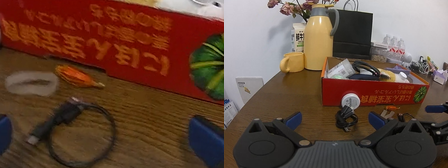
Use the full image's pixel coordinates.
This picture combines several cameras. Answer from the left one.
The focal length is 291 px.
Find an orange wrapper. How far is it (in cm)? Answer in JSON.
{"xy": [80, 75], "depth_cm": 22.4}
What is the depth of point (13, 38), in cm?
26.3
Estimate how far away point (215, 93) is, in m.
0.205
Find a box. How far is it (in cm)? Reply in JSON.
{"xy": [101, 37], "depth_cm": 22.1}
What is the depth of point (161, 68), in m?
0.213
